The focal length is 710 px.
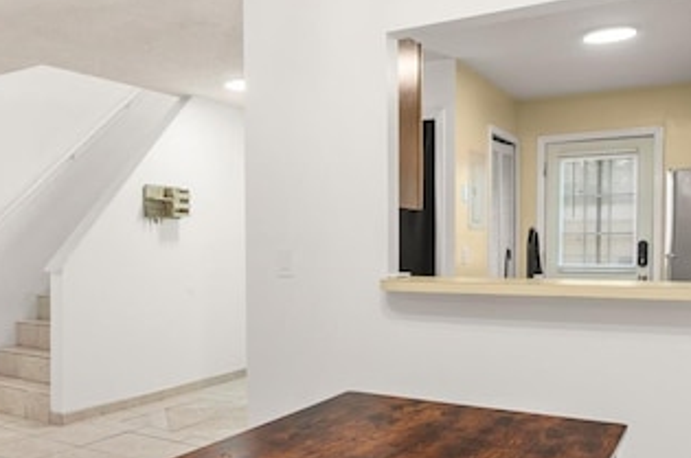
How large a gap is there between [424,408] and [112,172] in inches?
181

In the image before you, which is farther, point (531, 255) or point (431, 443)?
point (531, 255)

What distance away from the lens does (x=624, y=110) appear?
601 centimetres

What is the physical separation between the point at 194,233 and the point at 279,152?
258 centimetres

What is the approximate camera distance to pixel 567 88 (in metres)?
5.86

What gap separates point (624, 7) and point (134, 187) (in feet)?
10.5

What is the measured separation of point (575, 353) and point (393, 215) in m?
0.85

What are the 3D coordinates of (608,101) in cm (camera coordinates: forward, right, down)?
(608, 207, -102)

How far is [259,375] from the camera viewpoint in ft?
10.4

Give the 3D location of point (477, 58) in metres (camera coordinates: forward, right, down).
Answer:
(4.73, 0.81, -1.09)

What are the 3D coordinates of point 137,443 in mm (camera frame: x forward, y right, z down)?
(3995, -1218, 1252)

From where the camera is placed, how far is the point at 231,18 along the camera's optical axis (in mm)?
3633

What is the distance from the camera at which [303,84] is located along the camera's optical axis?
9.99 feet

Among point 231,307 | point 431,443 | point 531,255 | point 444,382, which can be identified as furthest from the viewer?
point 231,307

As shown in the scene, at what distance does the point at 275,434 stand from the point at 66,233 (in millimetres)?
4604

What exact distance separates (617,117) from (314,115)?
379cm

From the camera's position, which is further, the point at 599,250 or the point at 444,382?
the point at 599,250

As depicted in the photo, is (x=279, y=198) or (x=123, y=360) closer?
(x=279, y=198)

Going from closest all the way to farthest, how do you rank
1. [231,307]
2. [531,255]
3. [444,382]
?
[444,382] < [531,255] < [231,307]

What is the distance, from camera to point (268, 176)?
10.3 ft

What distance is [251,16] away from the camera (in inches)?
125

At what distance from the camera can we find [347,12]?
9.67ft

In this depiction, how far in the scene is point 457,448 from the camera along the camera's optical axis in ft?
5.21
